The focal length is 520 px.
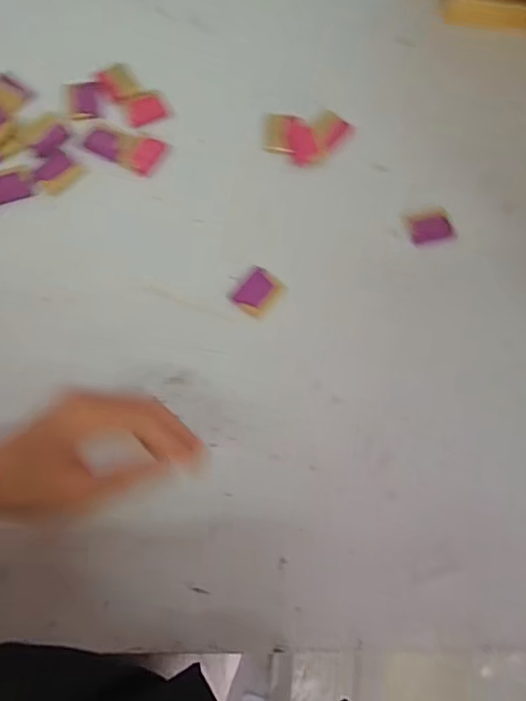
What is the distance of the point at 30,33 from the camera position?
0.522m

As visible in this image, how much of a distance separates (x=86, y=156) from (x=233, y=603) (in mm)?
407

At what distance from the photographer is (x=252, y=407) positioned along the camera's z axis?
0.415m

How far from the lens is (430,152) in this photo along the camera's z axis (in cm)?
49.9

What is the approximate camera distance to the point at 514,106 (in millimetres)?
499

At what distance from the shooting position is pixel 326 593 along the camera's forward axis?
1.256 ft

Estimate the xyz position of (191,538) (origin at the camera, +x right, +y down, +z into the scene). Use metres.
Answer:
(-0.054, 0.140, 0.388)

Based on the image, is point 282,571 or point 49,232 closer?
point 282,571

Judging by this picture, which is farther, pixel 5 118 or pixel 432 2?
pixel 432 2

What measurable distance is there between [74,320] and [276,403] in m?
0.195

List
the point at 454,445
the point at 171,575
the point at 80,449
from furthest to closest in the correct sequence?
1. the point at 454,445
2. the point at 171,575
3. the point at 80,449

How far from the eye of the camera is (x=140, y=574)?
381mm

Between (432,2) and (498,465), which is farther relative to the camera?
(432,2)

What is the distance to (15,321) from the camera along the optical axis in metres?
0.442

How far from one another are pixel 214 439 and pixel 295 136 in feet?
0.962

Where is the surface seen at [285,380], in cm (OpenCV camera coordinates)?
(1.8, 2.4, 42.1)

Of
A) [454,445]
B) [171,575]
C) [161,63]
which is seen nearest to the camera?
[171,575]

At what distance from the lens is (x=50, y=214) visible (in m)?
0.469

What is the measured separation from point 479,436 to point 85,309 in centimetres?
36.8

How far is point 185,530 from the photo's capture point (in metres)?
0.389

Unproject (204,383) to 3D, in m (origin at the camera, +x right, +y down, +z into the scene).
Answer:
(-0.047, 0.026, 0.416)

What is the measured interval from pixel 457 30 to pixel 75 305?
468 mm

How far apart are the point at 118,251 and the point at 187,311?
0.083 meters
